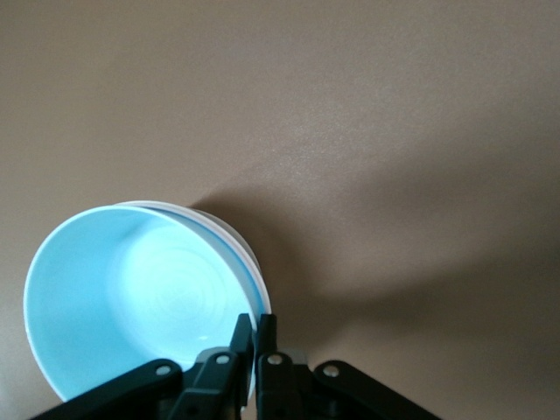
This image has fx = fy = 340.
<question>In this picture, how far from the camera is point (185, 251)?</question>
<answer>0.190 meters.</answer>
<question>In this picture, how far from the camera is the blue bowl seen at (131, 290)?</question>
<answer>0.199 meters.</answer>
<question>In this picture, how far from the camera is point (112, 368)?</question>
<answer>0.182 meters.</answer>
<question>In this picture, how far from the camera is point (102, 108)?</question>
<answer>0.234 meters.</answer>
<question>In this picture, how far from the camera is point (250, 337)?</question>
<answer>0.139 meters.</answer>
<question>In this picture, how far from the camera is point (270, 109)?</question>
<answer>0.193 meters.</answer>
